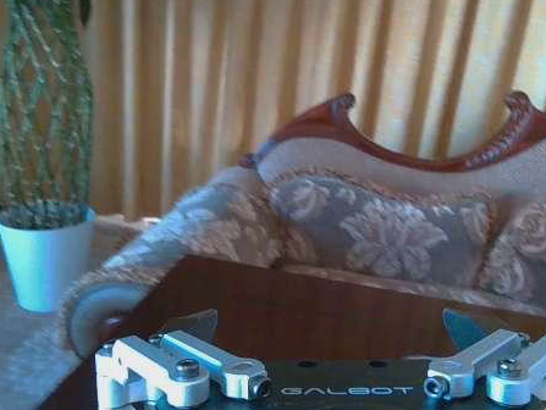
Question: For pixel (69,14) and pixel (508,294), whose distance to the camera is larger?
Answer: Pixel (69,14).

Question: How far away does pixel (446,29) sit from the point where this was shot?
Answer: Around 6.4 feet.

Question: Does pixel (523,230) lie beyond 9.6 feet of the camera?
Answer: No.

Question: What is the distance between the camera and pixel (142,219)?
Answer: Around 8.3 feet.

